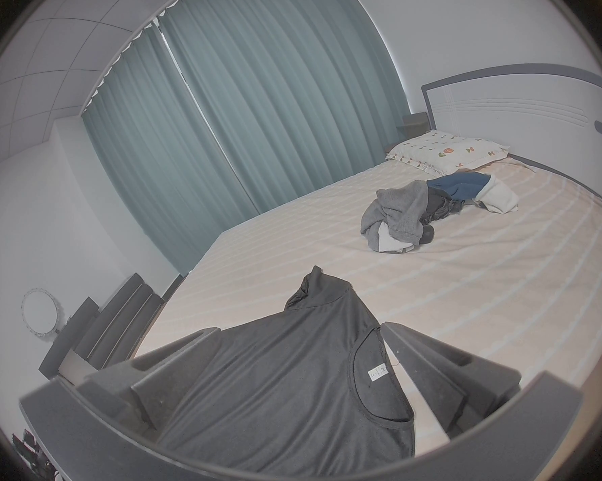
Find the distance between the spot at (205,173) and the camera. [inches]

Around 60.3 in

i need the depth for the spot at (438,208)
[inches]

Around 18.2 in

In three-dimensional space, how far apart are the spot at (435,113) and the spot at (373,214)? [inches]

Around 44.8 in

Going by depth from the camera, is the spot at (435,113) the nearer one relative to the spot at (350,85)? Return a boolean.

True

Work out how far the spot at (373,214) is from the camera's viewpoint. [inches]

Around 21.5 in

